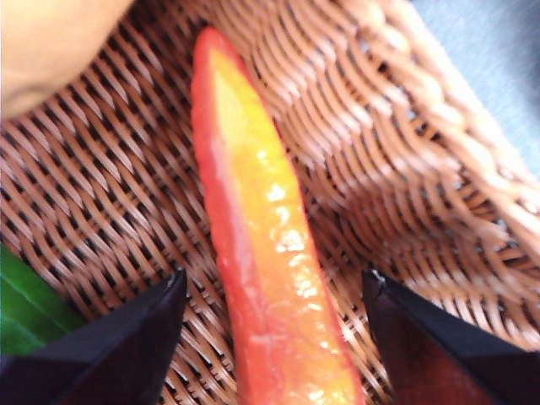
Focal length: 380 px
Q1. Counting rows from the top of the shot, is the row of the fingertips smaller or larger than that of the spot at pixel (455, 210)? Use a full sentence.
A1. The row number is larger for the fingertips.

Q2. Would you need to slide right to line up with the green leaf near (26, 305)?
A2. no

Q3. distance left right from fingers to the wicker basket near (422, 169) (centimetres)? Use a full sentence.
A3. The off-center distance of the wicker basket near (422, 169) from the gripper centerline is 4.0 centimetres right.

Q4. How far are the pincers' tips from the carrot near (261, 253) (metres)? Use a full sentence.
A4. The straight-line distance between the gripper tips and the carrot near (261, 253) is 0.026 metres.

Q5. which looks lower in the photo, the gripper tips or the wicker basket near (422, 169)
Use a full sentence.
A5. The gripper tips are lower in the photo.

